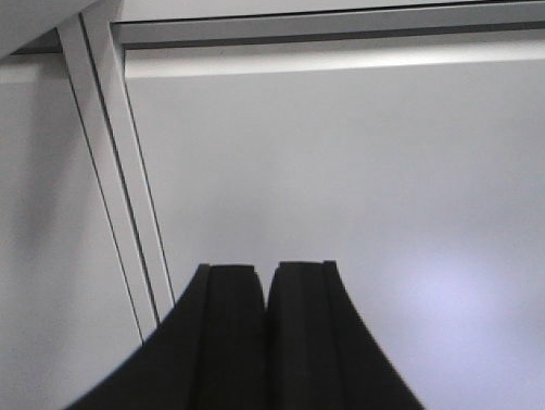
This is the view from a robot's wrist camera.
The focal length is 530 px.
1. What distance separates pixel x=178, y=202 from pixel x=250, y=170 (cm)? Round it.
8
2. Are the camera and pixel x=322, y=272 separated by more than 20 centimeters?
no
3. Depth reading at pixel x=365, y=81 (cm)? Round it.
41
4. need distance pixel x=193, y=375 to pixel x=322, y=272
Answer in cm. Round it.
4
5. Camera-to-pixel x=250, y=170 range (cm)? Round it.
47
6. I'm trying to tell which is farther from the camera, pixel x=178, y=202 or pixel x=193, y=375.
pixel x=178, y=202
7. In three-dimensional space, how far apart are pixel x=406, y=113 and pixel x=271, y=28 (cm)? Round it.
13
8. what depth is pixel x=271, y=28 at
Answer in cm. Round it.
40
